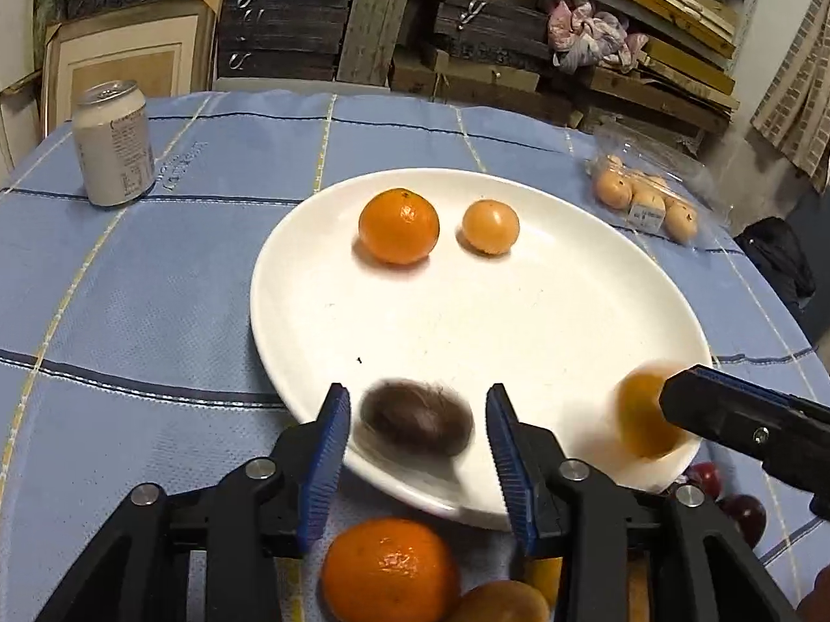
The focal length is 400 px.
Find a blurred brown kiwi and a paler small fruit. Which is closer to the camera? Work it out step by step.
Blurred brown kiwi: at (419, 425), depth ~ 13.7 cm
Paler small fruit: at (490, 227), depth ~ 25.8 cm
Comparison: 13.7 < 25.8
Closer: blurred brown kiwi
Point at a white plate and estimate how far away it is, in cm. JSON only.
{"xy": [548, 318], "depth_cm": 23.9}
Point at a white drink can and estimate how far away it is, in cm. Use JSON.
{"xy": [113, 143], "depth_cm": 21.0}
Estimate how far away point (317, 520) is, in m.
0.075
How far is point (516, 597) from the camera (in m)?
0.101
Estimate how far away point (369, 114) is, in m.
0.427
